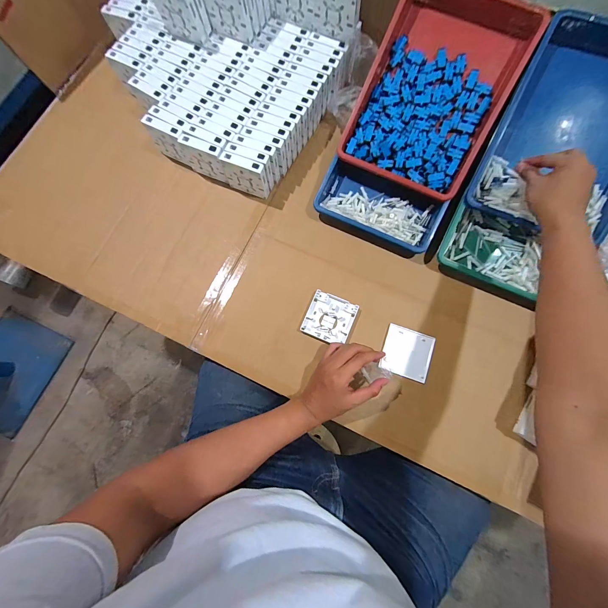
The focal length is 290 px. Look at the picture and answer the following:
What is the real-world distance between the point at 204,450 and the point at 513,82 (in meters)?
0.752

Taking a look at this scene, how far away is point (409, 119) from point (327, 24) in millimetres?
265

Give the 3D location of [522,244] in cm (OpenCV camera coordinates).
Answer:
(40.8, -11.0, 53.7)

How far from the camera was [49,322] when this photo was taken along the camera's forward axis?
129.2 cm

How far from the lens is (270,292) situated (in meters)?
0.594

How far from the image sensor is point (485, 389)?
0.514m

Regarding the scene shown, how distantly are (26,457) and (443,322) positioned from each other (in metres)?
1.635

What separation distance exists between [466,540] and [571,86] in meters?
0.777

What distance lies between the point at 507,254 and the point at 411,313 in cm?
21.4

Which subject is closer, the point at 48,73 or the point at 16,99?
the point at 48,73

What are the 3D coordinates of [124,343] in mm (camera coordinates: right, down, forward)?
(-805, 176, 1293)

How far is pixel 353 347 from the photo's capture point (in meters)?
0.469

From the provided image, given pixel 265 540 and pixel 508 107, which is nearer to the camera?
pixel 265 540

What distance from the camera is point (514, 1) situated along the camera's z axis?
461 mm

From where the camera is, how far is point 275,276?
59.7 cm

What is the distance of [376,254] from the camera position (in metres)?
0.605

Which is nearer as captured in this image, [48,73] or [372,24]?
[372,24]

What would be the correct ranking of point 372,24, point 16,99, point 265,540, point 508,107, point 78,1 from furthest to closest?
point 16,99 → point 78,1 → point 372,24 → point 508,107 → point 265,540

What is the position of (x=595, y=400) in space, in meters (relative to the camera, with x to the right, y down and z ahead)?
(0.272, 0.090, 0.268)

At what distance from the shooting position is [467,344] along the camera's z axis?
537 millimetres

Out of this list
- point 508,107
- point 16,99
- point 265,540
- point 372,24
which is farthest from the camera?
point 16,99

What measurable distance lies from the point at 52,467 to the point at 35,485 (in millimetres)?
80

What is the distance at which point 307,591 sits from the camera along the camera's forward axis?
238 millimetres
